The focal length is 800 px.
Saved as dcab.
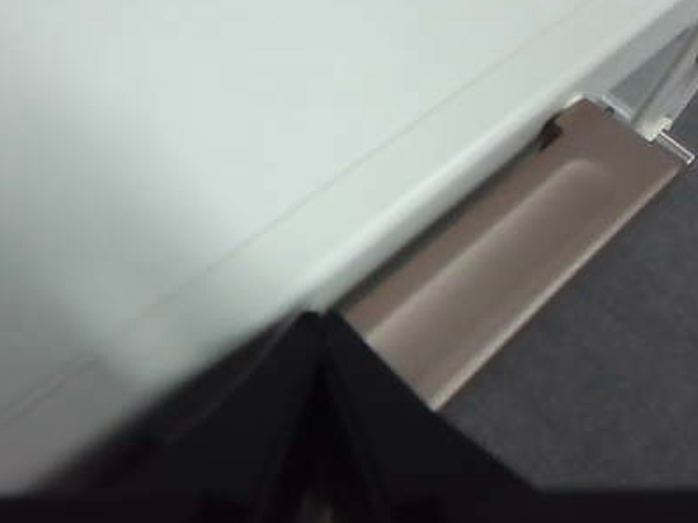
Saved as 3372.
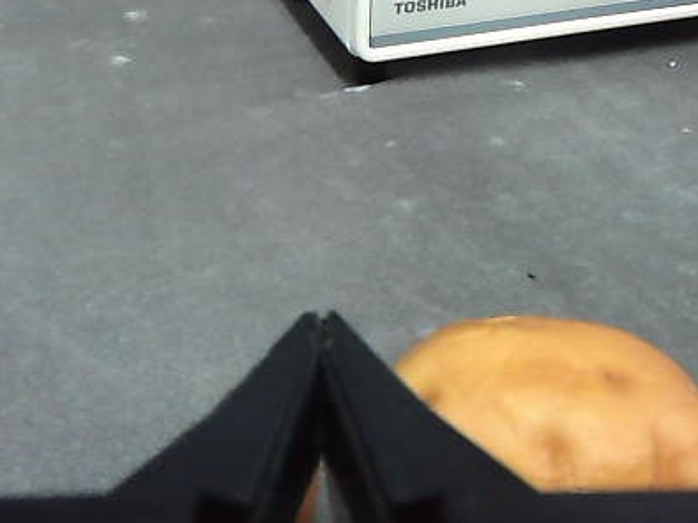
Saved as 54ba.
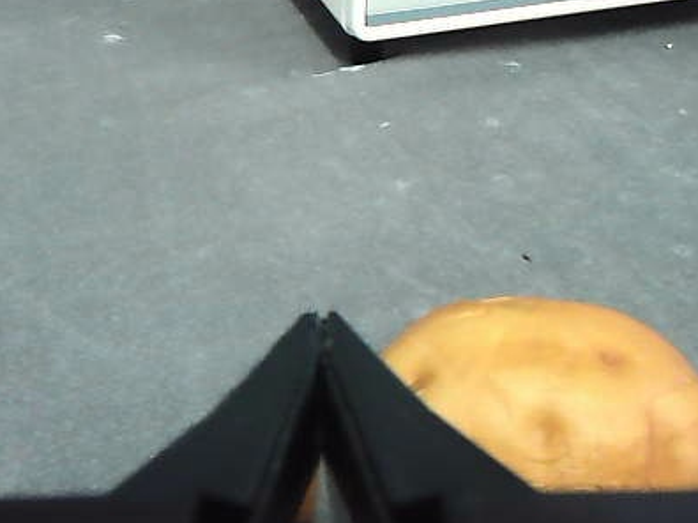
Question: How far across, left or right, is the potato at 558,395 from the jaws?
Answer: 5.4 centimeters right.

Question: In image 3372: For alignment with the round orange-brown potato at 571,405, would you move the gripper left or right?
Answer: Right.

